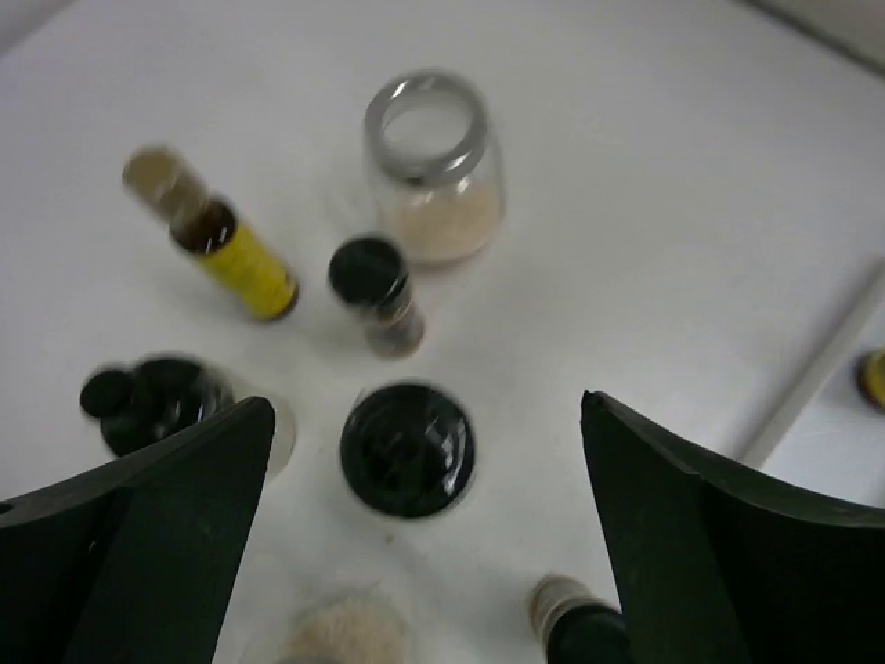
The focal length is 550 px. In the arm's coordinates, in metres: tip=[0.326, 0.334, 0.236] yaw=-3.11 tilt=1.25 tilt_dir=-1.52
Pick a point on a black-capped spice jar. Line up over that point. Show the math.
Black-capped spice jar: pixel (367, 269)
Where the gripper would land: (445, 459)
Offset right in the picture ~ -0.038 m
Offset up in the picture ~ 0.094 m
Picture right, in the arm's axes = (cos(yaw), sin(yaw)) = (cos(-3.11), sin(-3.11)) = (-1.000, -0.032)
Picture up, in the arm's axes = (-sin(yaw), cos(yaw)) = (0.032, -1.000)
Move = offset right * picture right + offset up * picture up = -0.038 * (-1.000, -0.032) + 0.094 * (0.032, -1.000) = (0.041, -0.093) m
Target = tip + move = (0.326, 0.334) + (0.041, -0.093) = (0.367, 0.241) m
Length of the move = sqrt(0.041**2 + (-0.093)**2) = 0.102 m
Lined up to begin with (within 0.02 m)? 0.102 >= 0.02, so no
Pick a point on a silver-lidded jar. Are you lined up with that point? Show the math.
Silver-lidded jar: pixel (432, 145)
Where the gripper would land: (445, 459)
Offset right in the picture ~ -0.007 m
Offset up in the picture ~ 0.170 m
Picture right, in the arm's axes = (cos(yaw), sin(yaw)) = (cos(-3.11), sin(-3.11)) = (-1.000, -0.032)
Picture up, in the arm's axes = (-sin(yaw), cos(yaw)) = (0.032, -1.000)
Move = offset right * picture right + offset up * picture up = -0.007 * (-1.000, -0.032) + 0.170 * (0.032, -1.000) = (0.012, -0.170) m
Target = tip + move = (0.326, 0.334) + (0.012, -0.170) = (0.338, 0.164) m
Length of the move = sqrt(0.012**2 + (-0.170)**2) = 0.170 m
Lined up (within 0.02 m)? 0.170 >= 0.02, so no
